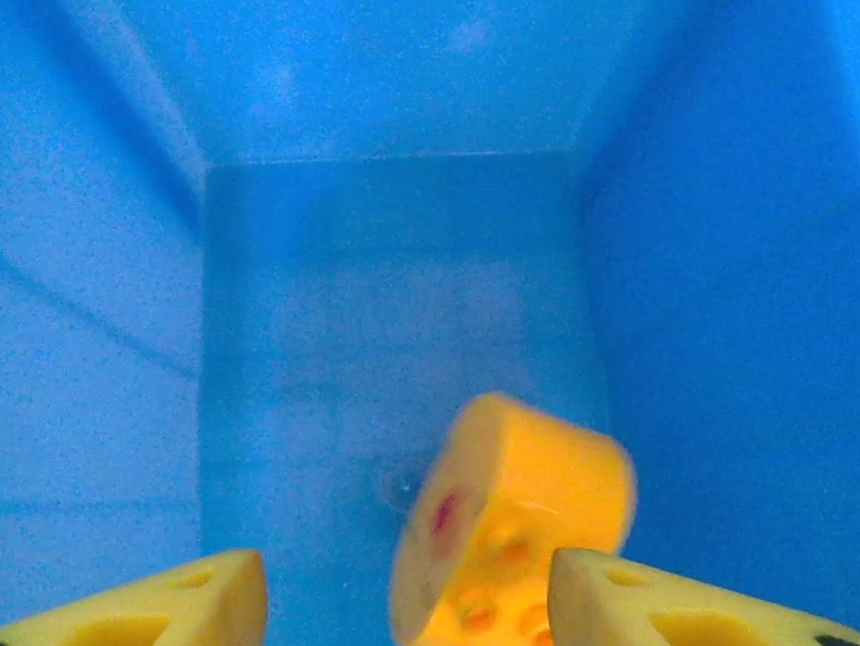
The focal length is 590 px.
Operator: What's the forward offset of the orange-yellow studded plastic brick at column 516, row 522 from the fingertips along the tool axis? No need to be exact. Reply in plain English.
Robot: The orange-yellow studded plastic brick at column 516, row 522: 15 mm.
Operator: If you want to line up with the orange-yellow studded plastic brick at column 516, row 522, is it a left or a right move? Reply in plain English.
Robot: Right for the orange-yellow studded plastic brick at column 516, row 522.
